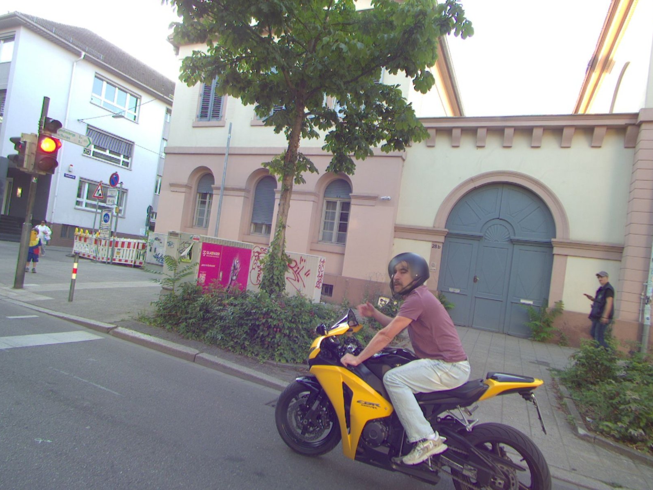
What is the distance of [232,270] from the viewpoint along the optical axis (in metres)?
8.37

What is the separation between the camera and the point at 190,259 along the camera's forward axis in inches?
295

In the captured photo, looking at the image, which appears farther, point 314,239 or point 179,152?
point 179,152

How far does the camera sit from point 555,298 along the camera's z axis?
1012 centimetres

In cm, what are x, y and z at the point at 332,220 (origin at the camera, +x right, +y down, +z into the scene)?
(19, -77, 1327)

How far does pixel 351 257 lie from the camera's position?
11967 mm

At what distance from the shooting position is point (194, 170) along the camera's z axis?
14.9 m

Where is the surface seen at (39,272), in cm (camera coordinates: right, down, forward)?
(-781, 71, 1083)

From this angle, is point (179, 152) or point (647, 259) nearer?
point (647, 259)

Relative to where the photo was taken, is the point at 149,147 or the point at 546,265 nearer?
the point at 546,265

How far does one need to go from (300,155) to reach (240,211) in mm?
7470

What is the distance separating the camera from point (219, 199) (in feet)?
46.7

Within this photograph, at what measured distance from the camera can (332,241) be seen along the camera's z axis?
12.8m

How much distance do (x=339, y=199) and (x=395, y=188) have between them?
200 centimetres

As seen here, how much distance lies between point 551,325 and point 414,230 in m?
4.16

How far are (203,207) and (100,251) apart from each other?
5.42 metres

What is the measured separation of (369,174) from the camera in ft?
39.2

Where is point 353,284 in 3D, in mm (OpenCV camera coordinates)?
(779, 1110, 11816)

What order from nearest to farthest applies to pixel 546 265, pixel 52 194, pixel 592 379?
pixel 592 379
pixel 546 265
pixel 52 194

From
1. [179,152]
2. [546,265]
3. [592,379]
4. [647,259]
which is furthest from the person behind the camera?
[179,152]

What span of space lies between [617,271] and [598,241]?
80cm

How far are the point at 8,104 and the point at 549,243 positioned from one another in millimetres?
24642

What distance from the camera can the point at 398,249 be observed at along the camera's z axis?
11842 mm
